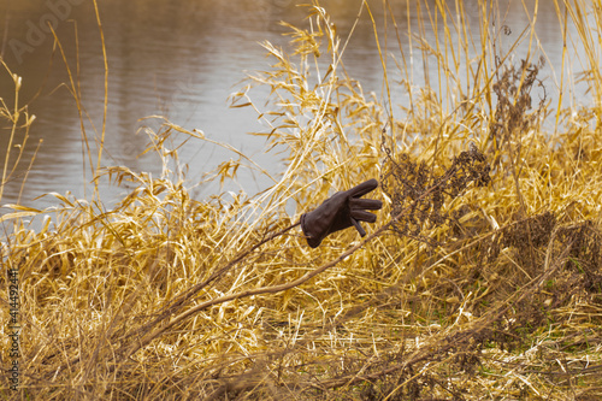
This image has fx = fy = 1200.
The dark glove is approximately twelve centimetres in width.
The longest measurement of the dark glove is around twenty-two centimetres.
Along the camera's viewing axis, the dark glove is three hundred three centimetres out.
